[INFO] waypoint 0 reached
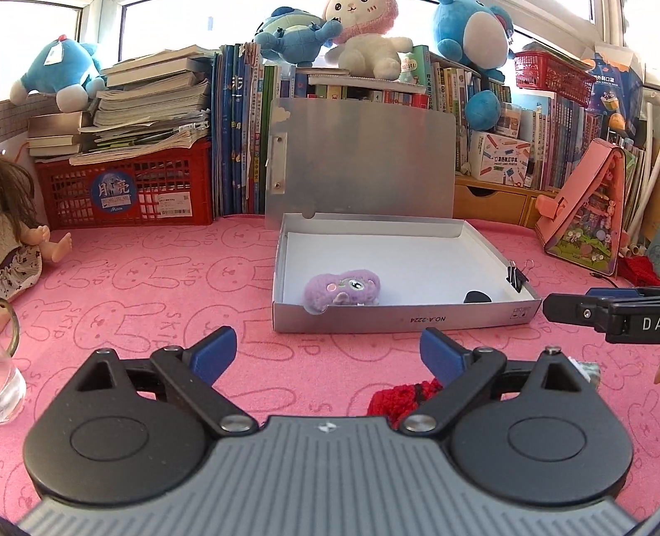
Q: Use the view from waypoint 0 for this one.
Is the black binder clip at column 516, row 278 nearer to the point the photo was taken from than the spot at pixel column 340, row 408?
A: no
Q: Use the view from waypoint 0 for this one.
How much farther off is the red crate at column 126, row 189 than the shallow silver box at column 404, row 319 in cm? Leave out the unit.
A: 15.9
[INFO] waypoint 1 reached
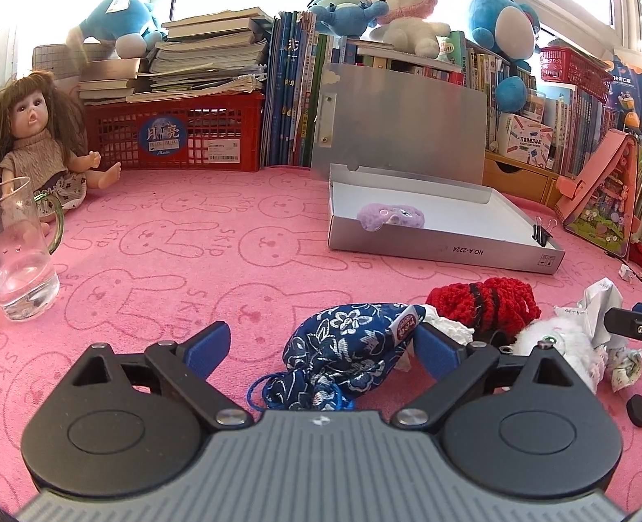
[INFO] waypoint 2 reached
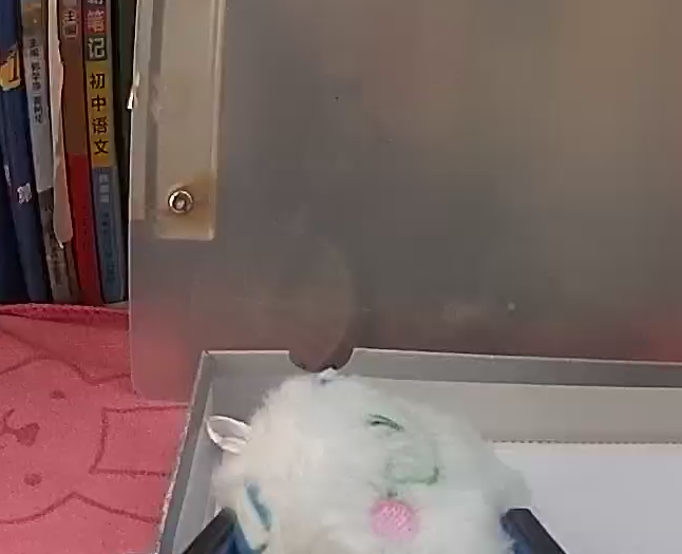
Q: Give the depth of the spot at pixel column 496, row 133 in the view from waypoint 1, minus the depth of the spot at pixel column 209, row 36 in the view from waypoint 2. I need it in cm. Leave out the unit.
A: 30.1
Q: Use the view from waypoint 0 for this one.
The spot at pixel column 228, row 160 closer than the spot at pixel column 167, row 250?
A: no
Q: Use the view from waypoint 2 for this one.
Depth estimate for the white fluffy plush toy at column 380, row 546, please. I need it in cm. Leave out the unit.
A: 12.1
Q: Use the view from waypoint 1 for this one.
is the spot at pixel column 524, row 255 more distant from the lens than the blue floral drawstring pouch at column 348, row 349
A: yes
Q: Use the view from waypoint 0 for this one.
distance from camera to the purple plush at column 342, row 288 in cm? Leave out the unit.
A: 29.1
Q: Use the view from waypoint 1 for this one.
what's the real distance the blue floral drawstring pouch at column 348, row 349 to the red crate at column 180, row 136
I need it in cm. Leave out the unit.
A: 51.7
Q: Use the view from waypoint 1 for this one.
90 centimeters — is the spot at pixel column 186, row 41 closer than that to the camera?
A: yes
